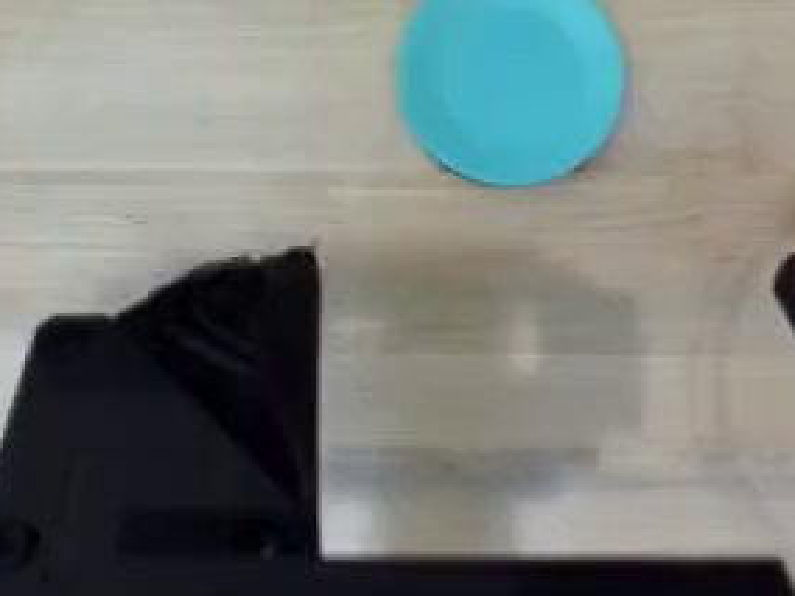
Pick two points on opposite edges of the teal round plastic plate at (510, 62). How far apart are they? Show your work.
Real size ≈ 11.4 cm
Edges: (398, 75), (625, 75)
Size in pixels = 625 - 398 = 227 px
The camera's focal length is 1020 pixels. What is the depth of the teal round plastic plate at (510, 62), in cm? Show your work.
Depth = focal length × real size / size in pixels = 1020 × 11.4 / 227 = 51.2 cm
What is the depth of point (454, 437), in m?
0.501
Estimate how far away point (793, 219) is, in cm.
51.2
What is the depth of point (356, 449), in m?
0.501
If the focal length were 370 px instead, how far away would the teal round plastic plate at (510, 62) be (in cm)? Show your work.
Depth = focal length × real size / size in pixels = 370 × 11.4 / 227 = 18.6 cm
